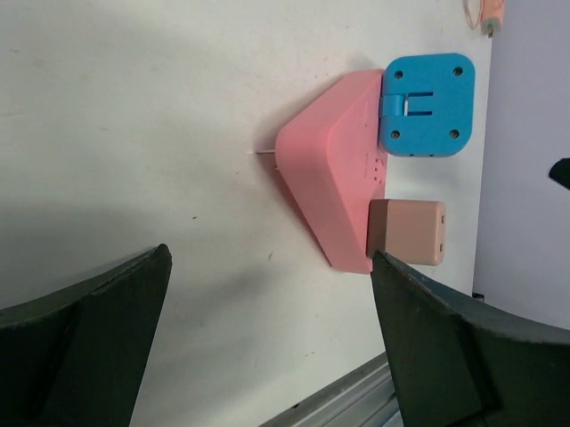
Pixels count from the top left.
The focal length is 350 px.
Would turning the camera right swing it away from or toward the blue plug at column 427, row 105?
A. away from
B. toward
B
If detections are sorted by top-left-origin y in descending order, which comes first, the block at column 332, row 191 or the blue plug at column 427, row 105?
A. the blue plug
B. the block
B
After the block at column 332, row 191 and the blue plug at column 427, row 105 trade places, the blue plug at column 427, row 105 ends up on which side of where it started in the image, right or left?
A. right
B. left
B
